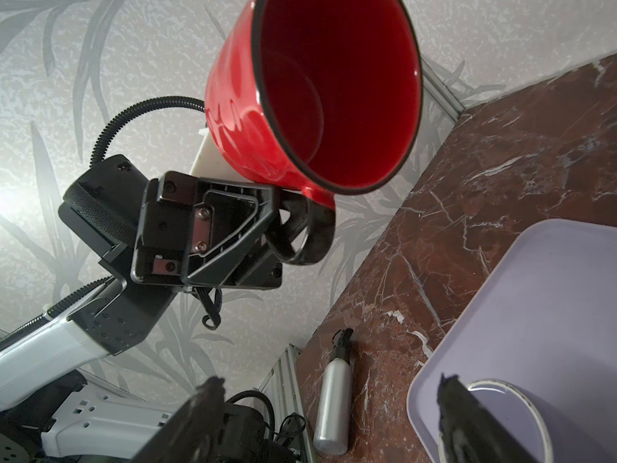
Which way, right or left, would the purple mug travel in the picture if someone kicked it straight away from the silver bottle at (332,405)?
Answer:
right
Once the picture is given a quarter turn to the left, is the purple mug positioned lower or higher than the silver bottle at (332,405)?
Answer:
higher
Is the strip of image to the left of the lilac tray at (610,322) narrower than the strip to its right?
Answer:
no
